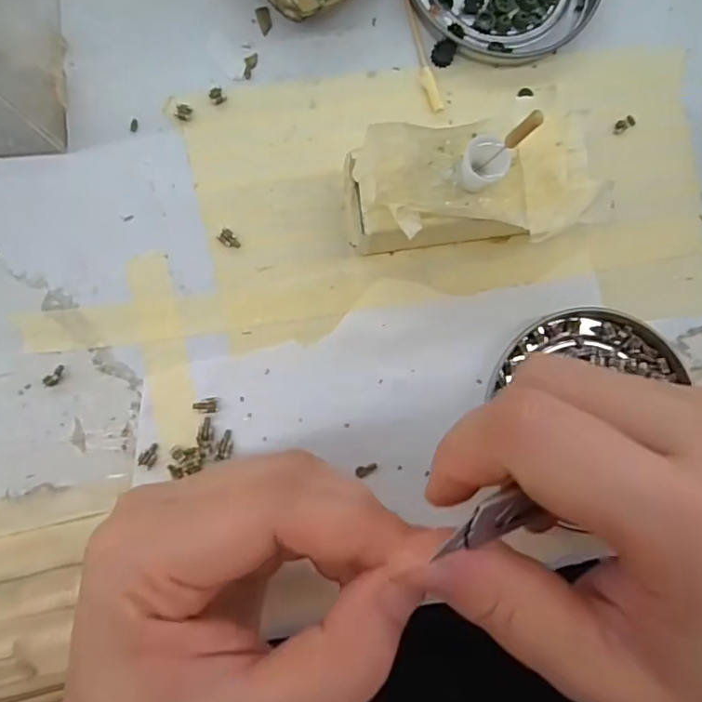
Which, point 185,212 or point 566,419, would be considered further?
point 185,212

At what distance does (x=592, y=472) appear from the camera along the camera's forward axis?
11.6 cm

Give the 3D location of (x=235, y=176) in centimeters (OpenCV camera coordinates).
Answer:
(-4.3, -6.6, 21.9)

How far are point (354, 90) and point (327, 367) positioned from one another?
0.11 meters

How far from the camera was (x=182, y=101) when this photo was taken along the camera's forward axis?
219 millimetres

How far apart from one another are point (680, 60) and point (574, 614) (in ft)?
0.72

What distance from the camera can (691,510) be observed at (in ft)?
0.36

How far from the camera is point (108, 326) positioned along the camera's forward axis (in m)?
0.22

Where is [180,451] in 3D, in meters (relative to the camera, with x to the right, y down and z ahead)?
(-0.060, 0.035, 0.211)

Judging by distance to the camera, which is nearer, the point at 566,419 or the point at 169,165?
the point at 566,419

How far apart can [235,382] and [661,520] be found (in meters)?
0.15

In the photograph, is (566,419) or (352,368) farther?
(352,368)

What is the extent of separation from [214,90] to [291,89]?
0.03 m

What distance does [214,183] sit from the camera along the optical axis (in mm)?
219

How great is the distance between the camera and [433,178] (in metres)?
0.19

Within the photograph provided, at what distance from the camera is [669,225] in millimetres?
226

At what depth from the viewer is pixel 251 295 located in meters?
0.22

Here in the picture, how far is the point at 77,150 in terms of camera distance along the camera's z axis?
21.7 cm

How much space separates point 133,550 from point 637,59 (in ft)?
0.82

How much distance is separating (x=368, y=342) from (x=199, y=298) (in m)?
0.07

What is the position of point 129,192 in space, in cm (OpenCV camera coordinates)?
(-8.2, -5.9, 21.7)
